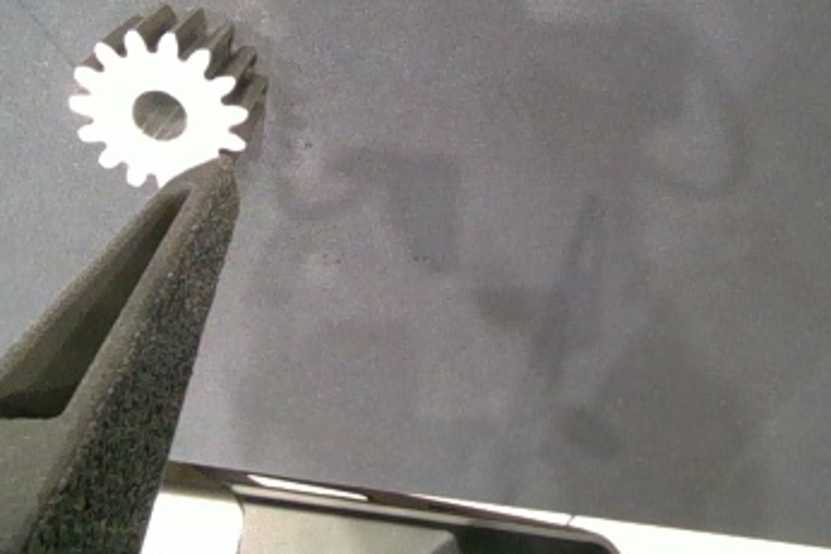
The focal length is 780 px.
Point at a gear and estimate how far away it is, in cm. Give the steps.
Location: (142, 75)
Edge pixels: (79, 135), (220, 74)
Apparent size = √((220 - 79)² + (135 - 74)²) = 154 px
Physical size ≈ 4.6 cm
Depth = focal length × physical size / apparent size = 780 × 4.6 / 154 = 23.3 cm
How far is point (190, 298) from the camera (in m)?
0.107
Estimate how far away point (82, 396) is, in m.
0.078
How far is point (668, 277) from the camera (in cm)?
29.4
